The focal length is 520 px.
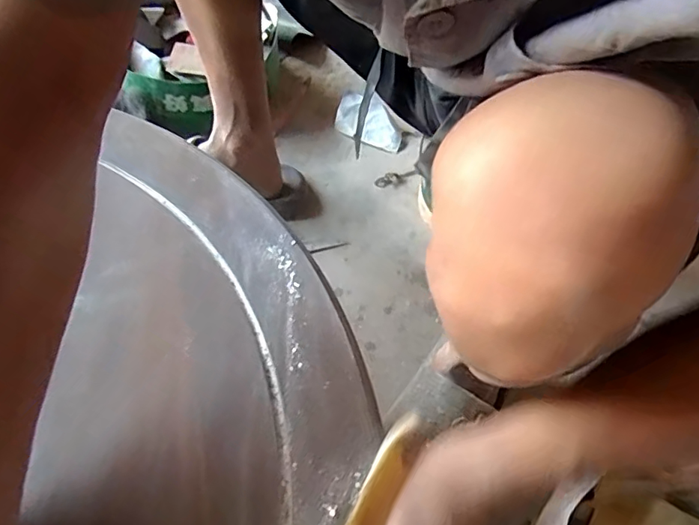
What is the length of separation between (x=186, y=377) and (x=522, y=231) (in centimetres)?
26.0

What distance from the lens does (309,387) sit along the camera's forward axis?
1.181ft

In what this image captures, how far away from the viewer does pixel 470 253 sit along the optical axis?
0.643 feet

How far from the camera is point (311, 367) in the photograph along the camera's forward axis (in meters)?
0.367

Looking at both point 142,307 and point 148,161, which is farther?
point 148,161

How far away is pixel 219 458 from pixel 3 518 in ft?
0.387

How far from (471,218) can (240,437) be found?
22.7cm

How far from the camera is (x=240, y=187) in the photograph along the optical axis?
452 mm

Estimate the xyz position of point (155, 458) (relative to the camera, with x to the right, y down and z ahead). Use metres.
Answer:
(-0.123, 0.124, 0.320)

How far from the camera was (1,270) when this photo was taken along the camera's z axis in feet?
0.746

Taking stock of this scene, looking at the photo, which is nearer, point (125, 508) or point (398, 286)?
point (125, 508)

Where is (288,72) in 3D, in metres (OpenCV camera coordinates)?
(-0.109, -0.335, 0.908)

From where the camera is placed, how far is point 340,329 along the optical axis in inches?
15.23

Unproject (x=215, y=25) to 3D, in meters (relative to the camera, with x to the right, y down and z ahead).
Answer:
(-0.150, -0.263, 0.569)

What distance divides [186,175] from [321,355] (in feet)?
0.686

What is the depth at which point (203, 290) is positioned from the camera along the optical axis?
39.4 cm

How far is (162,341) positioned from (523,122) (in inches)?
11.22

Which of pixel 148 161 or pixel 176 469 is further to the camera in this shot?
pixel 148 161

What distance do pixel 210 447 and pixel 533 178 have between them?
0.848 feet

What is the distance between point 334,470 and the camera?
332 millimetres

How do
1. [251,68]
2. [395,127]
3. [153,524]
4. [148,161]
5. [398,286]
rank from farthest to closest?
[395,127] → [398,286] → [251,68] → [148,161] → [153,524]

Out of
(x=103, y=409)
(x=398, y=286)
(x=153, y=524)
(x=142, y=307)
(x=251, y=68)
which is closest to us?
(x=153, y=524)

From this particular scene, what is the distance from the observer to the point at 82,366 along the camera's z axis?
1.137 ft
